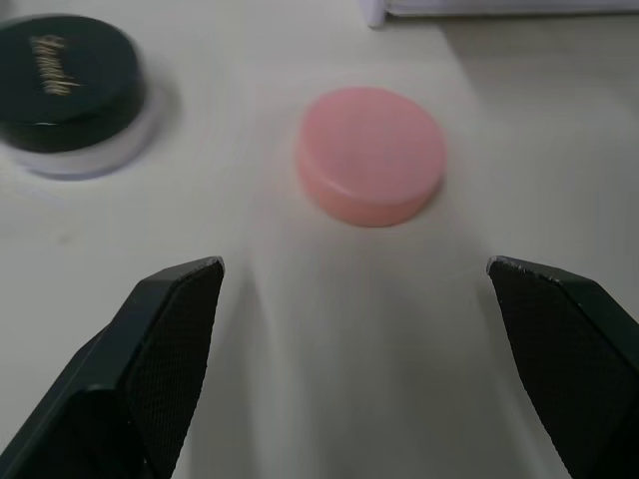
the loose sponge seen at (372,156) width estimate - 5 centimetres.
